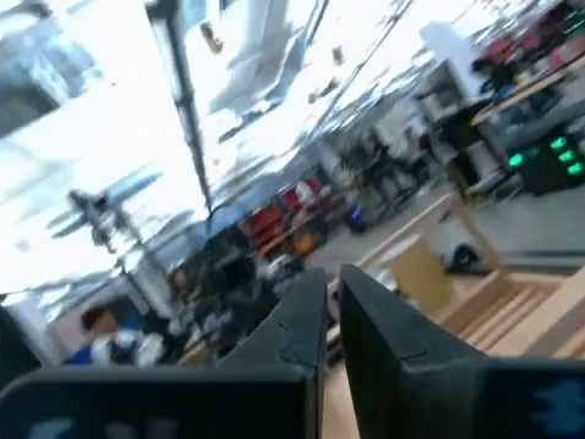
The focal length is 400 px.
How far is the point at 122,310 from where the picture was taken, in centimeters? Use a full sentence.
The z-distance from the camera to the point at 122,310 is 332.5 cm.
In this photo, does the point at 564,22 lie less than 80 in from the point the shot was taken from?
no
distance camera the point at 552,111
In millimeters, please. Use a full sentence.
Measured from the camera, the point at 552,111 is 3047 mm away.
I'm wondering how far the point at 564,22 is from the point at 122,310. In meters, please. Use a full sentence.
The direct distance between the point at 122,310 and the point at 564,22 works out to 4.141 m.
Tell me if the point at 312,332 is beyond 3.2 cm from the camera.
yes
